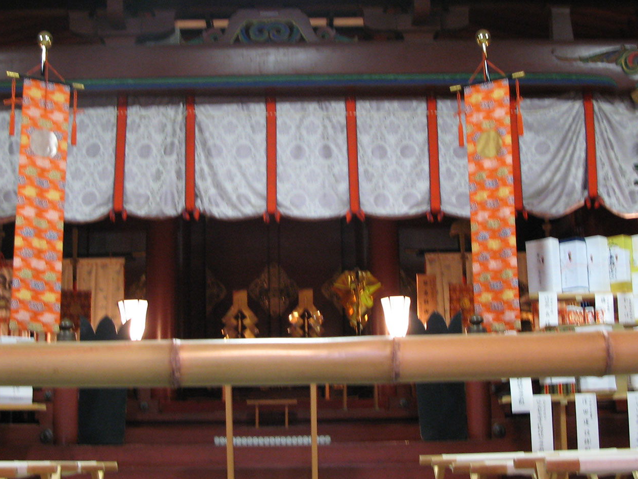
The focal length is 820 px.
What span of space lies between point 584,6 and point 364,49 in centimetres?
251

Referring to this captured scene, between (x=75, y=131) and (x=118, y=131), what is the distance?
43 cm

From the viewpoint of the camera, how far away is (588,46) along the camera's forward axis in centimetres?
813

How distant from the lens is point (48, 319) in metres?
7.11

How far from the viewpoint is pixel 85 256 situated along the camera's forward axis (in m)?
12.2

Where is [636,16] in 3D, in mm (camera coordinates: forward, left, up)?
(8811, -3363, 2362)

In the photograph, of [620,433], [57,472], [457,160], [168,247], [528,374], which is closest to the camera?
[528,374]

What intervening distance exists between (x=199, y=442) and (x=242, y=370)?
5771mm

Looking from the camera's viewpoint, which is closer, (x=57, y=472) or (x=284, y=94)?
(x=57, y=472)

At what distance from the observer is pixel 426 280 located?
1237cm

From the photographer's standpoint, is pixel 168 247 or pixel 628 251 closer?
pixel 628 251

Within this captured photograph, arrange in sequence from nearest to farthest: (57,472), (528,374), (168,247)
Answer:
(528,374), (57,472), (168,247)

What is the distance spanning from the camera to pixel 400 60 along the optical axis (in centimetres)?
800

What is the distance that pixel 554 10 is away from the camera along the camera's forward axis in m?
8.36

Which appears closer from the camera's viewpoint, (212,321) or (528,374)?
(528,374)

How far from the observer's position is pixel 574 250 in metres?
7.02

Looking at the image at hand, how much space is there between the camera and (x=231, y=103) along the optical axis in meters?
8.16

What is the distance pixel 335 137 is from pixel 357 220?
479 cm

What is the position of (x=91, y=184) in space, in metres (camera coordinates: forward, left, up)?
(7.95, 2.23, 0.54)

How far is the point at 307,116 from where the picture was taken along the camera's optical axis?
26.7 ft

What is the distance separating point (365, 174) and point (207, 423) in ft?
10.5

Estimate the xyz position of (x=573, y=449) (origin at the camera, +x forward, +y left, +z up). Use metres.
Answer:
(6.93, -2.12, -1.75)

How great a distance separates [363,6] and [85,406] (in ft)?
15.5
